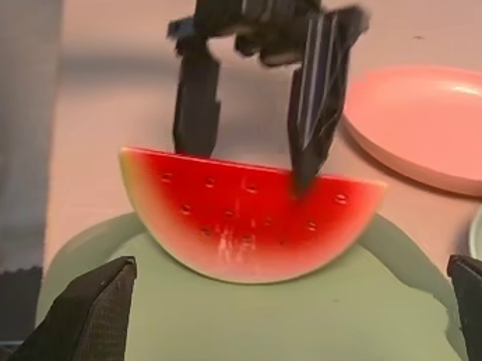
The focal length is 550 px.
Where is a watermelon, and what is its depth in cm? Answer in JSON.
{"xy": [231, 221], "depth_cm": 27.2}
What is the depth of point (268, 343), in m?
0.259
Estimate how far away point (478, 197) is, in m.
0.365
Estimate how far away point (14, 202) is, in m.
1.069
